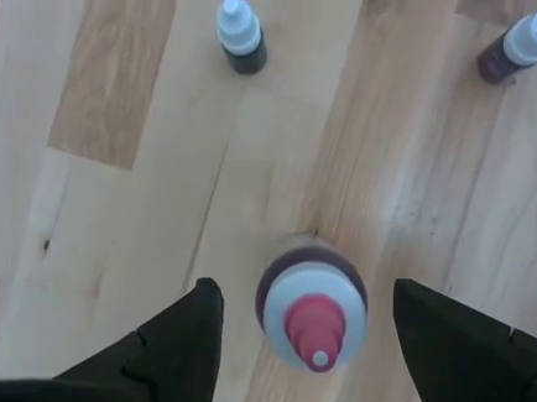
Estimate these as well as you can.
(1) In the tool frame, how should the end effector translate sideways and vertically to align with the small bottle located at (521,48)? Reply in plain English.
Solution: You'd move 8.9 cm to the right and 6.6 cm up.
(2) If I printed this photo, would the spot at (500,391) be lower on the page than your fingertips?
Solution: Yes.
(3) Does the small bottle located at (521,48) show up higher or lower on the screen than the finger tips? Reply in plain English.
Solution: In the picture, the small bottle located at (521,48) appears higher than the finger tips.
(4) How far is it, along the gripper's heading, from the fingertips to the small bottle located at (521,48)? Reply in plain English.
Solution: Estimated 7.8 cm.
